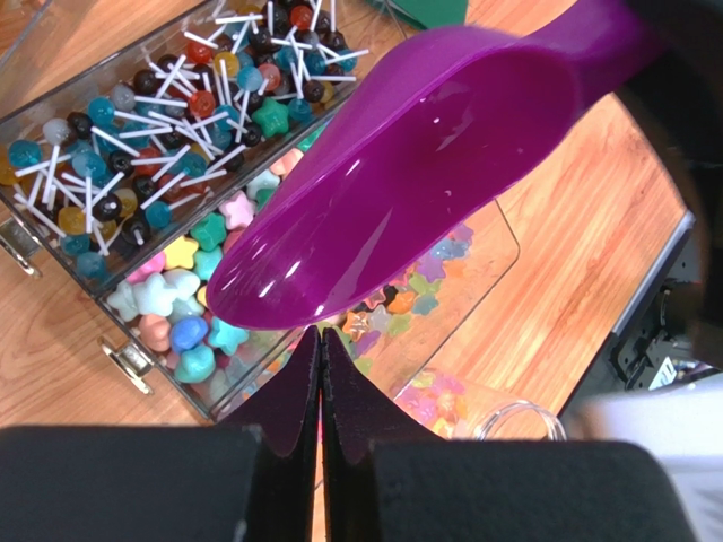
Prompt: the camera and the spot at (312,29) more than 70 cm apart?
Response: Nope.

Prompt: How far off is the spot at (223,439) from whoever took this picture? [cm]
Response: 3.2 cm, roughly.

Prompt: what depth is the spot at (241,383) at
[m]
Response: The camera is 0.248 m from the spot at (241,383).

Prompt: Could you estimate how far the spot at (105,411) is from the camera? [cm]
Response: The depth is 26.7 cm.

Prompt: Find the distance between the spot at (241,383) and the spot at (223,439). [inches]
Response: Around 8.9 in, point to point.

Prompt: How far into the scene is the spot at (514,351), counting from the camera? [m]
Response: About 0.446 m from the camera.

